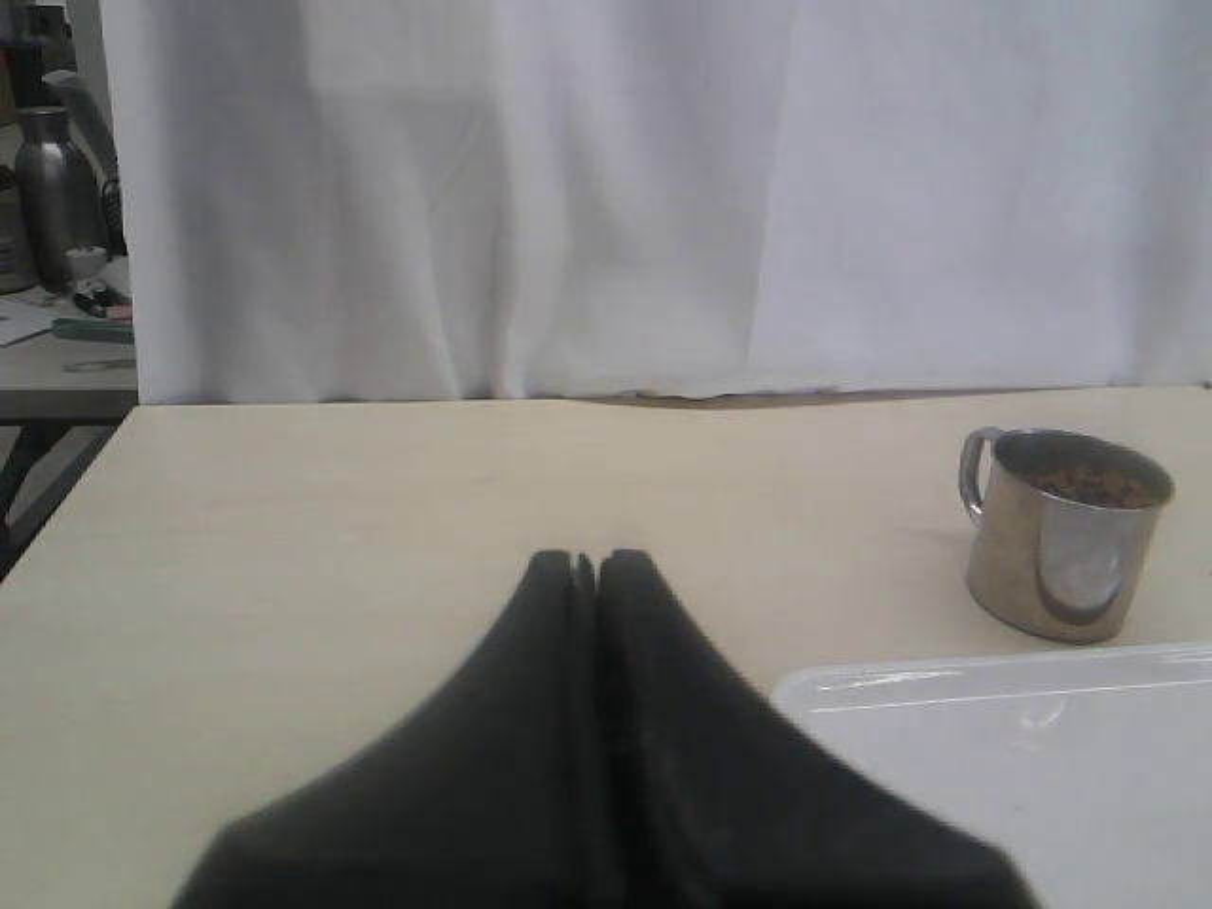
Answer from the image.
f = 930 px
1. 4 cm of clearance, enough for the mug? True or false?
False
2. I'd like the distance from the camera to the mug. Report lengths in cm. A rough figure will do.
The distance between the lens and the mug is 44 cm.
